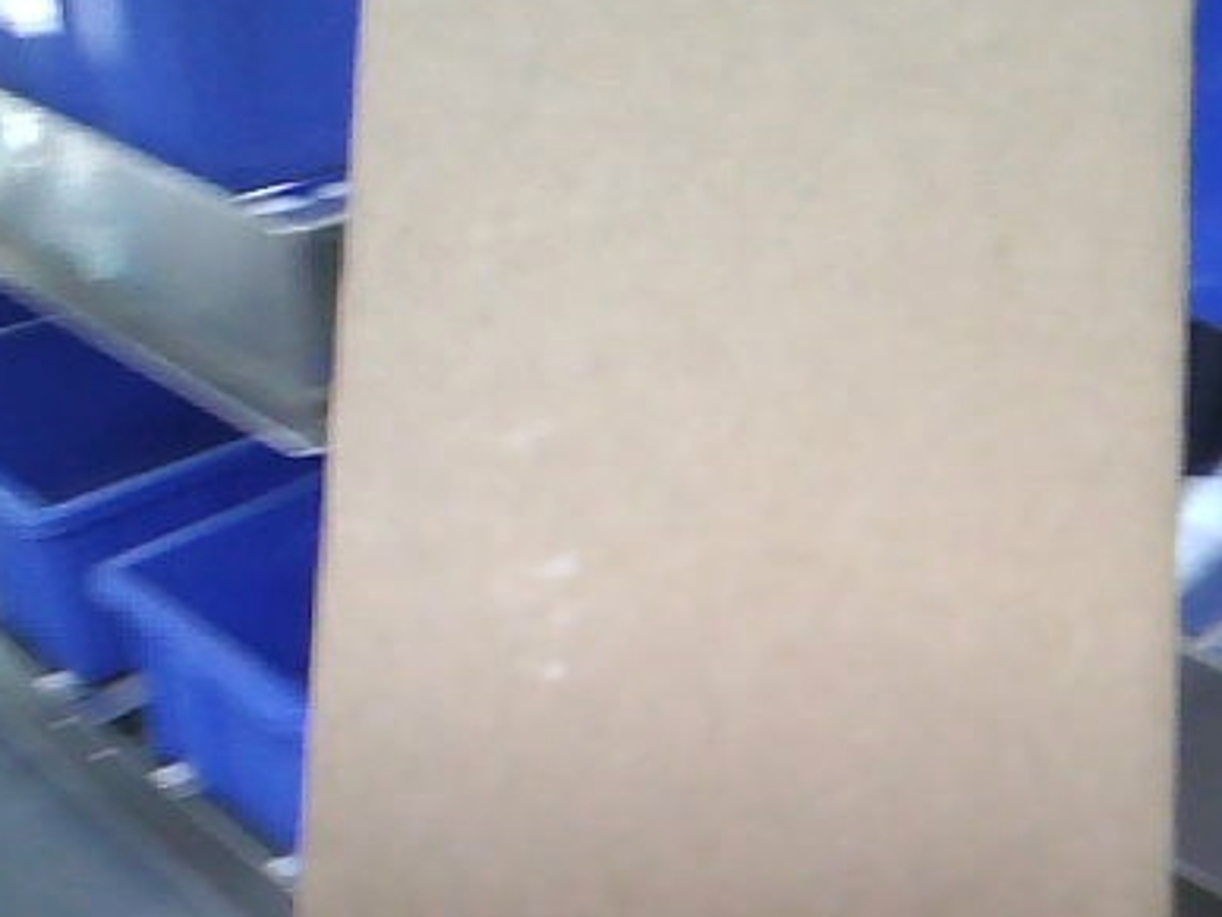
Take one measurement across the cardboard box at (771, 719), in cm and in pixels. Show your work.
Real size ~ 4.7 cm
Edge pixels: (316, 709), (1173, 728)
Size in the image = sqrt((1173 - 316)**2 + (728 - 709)**2) = 857 px
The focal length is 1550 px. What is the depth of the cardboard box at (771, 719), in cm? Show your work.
Distance from the camera = focal length * real size / size in the image = 1550 * 4.7 / 857 = 8.5 cm
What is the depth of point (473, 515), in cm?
8.7
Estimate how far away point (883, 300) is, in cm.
8.7
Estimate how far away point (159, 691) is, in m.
1.174
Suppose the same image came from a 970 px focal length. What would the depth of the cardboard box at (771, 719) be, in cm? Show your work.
Distance from the camera = focal length * real size / size in the image = 970 * 4.7 / 857 = 5.3 cm
